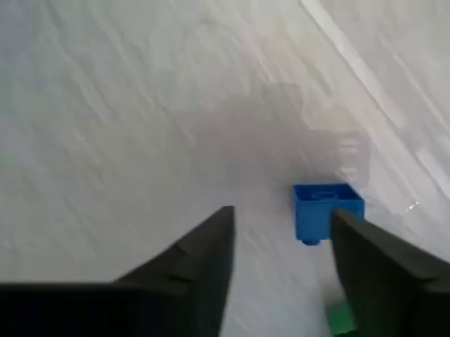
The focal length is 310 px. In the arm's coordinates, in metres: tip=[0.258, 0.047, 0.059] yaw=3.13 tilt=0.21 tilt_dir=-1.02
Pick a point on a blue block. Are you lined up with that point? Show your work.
Blue block: at (320, 197)
Spot straight below the gripper: (286, 179)
Offset right in the picture ≈ 0.017 m
Offset up in the picture ≈ -0.003 m
Picture right, in the arm's axes = (cos(yaw), sin(yaw)) = (cos(3.13), sin(3.13)) = (-1.000, 0.012)
Picture up, in the arm's axes = (-sin(yaw), cos(yaw)) = (-0.012, -1.000)
Move = offset right × picture right + offset up × picture up = 0.017 × (-1.000, 0.012) + (-0.003) × (-0.012, -1.000) = (-0.017, 0.003) m
Goal = tip + move = (0.258, 0.047) + (-0.017, 0.003) = (0.241, 0.050) m
Distance to move = √((-0.017)² + 0.003²) = 0.017 m
Lined up (within 0.02 m)? 0.017 < 0.02, so yes
